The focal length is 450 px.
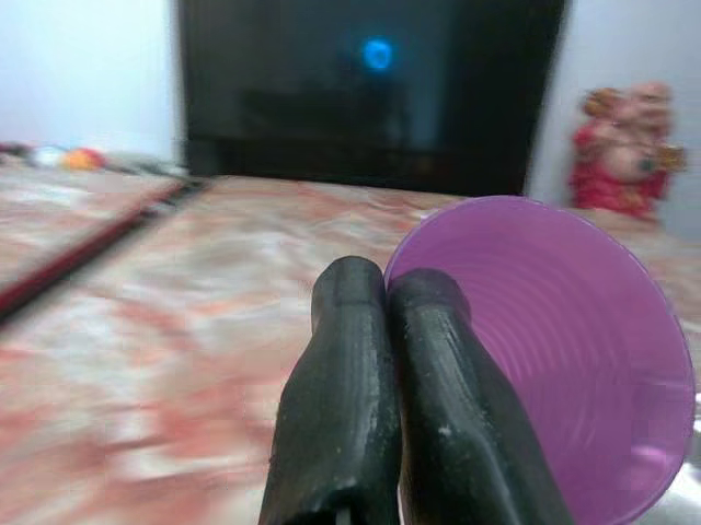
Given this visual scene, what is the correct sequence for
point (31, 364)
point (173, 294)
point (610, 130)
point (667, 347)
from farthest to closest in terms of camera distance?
point (610, 130) > point (173, 294) > point (31, 364) > point (667, 347)

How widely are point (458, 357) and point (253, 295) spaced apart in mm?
402

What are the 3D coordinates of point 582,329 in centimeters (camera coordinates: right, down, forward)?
(6.7, 2.0, 12.8)

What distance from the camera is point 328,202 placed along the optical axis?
2.685 feet

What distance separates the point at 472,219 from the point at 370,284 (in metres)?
0.045

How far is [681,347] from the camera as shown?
0.103 meters

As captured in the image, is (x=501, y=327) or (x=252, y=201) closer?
(x=501, y=327)

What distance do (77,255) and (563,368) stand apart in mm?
601

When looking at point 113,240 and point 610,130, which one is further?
point 610,130

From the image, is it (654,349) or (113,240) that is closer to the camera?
(654,349)

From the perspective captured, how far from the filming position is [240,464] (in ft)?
0.859

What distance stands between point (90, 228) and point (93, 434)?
0.438 meters

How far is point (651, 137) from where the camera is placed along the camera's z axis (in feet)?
4.079

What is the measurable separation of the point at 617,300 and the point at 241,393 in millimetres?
264

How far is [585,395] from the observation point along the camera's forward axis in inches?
4.88

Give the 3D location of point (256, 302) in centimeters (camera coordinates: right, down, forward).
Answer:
(-9.7, 4.2, 44.0)

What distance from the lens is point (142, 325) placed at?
0.385 m

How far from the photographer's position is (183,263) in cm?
50.9

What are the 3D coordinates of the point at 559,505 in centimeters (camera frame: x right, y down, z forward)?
(2.6, 3.1, 5.6)

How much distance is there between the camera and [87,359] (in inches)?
13.23

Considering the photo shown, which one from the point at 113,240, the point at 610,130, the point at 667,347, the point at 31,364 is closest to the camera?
the point at 667,347

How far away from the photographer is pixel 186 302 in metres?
0.429

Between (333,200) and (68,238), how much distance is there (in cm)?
43.4
